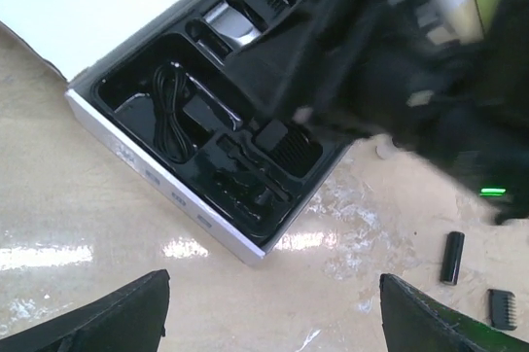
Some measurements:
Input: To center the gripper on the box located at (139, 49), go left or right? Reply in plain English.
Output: Looks like left.
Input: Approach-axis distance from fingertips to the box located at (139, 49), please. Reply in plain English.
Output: About 9.9 inches, forward only.
